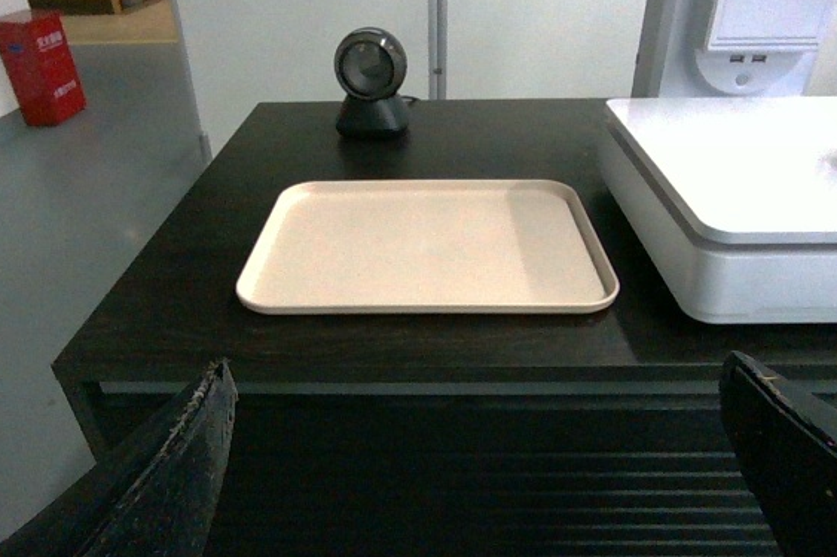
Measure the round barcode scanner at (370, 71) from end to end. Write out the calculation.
True span ~ 13.5 cm
Edge pixels: (370, 27), (370, 137)
Span in the image = 137 - 27 = 110 px
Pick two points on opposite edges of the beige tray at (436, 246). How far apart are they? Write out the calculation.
True span ~ 30.3 cm
Edge pixels: (254, 246), (601, 246)
Span in the image = 601 - 254 = 347 px
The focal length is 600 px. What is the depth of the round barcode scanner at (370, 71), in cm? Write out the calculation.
Distance = focal length * true span / span in the image = 600 * 13.5 / 110 = 73.6 cm
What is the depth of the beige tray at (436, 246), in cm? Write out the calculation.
Distance = focal length * true span / span in the image = 600 * 30.3 / 347 = 52.4 cm
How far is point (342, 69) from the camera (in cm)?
75.8
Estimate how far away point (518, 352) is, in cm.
42.4
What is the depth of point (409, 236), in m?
0.56
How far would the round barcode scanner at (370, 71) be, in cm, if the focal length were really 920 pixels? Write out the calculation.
Distance = focal length * true span / span in the image = 920 * 13.5 / 110 = 112.9 cm
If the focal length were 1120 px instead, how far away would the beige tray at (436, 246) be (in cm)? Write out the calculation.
Distance = focal length * true span / span in the image = 1120 * 30.3 / 347 = 97.8 cm
